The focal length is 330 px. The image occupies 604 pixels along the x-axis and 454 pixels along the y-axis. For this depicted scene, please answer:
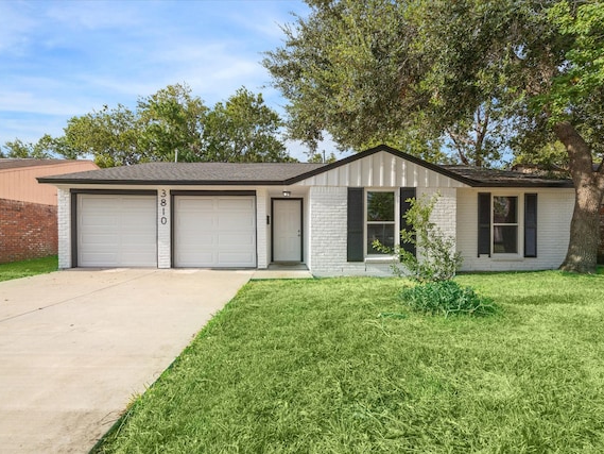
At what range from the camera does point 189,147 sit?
2477cm

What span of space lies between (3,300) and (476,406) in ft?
24.1

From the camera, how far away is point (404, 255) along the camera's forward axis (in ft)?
17.8

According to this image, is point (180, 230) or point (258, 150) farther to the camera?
point (258, 150)

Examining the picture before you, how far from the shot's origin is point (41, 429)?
220cm

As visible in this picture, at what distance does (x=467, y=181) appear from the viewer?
8983 mm

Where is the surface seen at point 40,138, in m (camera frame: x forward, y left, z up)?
(34.31, 27.46, 9.25)

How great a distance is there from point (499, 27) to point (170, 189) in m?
9.41

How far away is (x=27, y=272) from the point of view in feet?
29.3

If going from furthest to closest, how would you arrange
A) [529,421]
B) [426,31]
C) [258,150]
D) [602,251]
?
1. [258,150]
2. [602,251]
3. [426,31]
4. [529,421]

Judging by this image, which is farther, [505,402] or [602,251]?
[602,251]

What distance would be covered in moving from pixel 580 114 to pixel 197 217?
11830mm

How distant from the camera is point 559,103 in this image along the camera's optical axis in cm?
728

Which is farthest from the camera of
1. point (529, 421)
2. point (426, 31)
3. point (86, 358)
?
point (426, 31)

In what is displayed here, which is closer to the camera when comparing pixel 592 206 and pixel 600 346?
pixel 600 346

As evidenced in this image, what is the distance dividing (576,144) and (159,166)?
509 inches

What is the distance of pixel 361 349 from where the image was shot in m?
3.47

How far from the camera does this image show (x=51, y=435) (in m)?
2.13

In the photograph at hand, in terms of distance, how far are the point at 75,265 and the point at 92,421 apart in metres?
9.35

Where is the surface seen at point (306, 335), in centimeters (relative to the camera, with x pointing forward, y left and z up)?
(387, -5, -127)

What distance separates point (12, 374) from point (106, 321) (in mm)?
1632

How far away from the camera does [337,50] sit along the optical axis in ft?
29.8

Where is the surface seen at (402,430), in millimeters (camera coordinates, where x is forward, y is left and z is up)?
(2125, -641, -1293)
